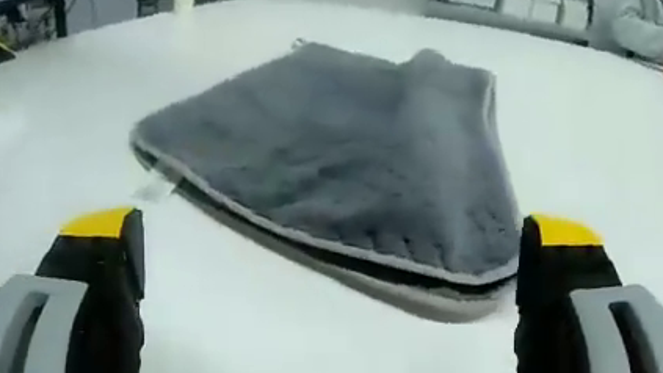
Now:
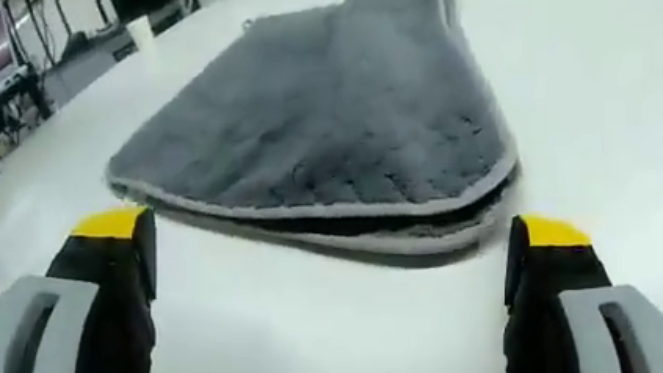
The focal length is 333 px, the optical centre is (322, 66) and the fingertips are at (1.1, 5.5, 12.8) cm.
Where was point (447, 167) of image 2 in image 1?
[477, 251]
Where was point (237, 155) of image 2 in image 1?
[291, 177]
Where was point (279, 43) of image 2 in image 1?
[333, 78]
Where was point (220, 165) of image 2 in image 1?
[271, 180]
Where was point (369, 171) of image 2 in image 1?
[422, 236]
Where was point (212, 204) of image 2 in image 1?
[261, 216]
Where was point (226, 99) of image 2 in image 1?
[278, 113]
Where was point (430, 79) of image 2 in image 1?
[472, 171]
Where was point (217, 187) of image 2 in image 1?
[268, 201]
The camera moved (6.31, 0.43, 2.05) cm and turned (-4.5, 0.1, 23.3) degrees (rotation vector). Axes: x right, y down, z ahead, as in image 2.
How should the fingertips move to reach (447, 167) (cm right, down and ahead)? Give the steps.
Same point in image 1: (477, 251)
Lens distortion: too large to triangulate
Depth by eye: about 13.6 cm
Right of the camera: about 5.6 cm
Down from the camera: about 4.5 cm
Offset = (right, down, depth) - fingertips = (5.6, 4.5, 13.6) - (1.1, 5.5, 12.8) = (4.5, -1.0, 0.8) cm
Between the fingers? maybe
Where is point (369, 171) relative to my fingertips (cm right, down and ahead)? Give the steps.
Same point in image 1: (422, 236)
Lens distortion: too large to triangulate
Depth by eye: about 14.4 cm
Right of the camera: about 2.1 cm
Down from the camera: about 4.7 cm
Offset = (right, down, depth) - fingertips = (2.1, 4.7, 14.4) - (1.1, 5.5, 12.8) = (1.0, -0.8, 1.6) cm
Between the fingers? no
